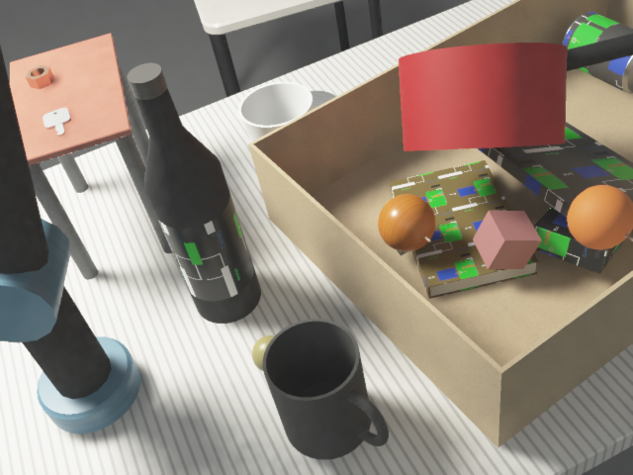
Input: I want the one farther from the camera, the mug @ (316, 372) or the point at (296, 245).
Output: the point at (296, 245)
Input: I want the one farther from the camera, the pot @ (493, 93) or the point at (244, 140).
Output: the point at (244, 140)
Input: From the camera, how far is the bottle @ (194, 207)?
Output: roughly 68.8 centimetres
Input: Camera distance of the key @ (57, 120)?
Output: roughly 78.3 centimetres
Input: For the point at (240, 9) and the point at (316, 440), whose distance to the camera is larger?
Output: the point at (240, 9)
Input: What's the camera's distance to the point at (309, 315)?
Output: roughly 80.2 centimetres
Input: Does the point at (323, 387) lie farther from the camera than the point at (366, 71)?
Output: no
Input: distance from the mug @ (316, 372) to the key @ (57, 120)?
Output: roughly 38.1 centimetres
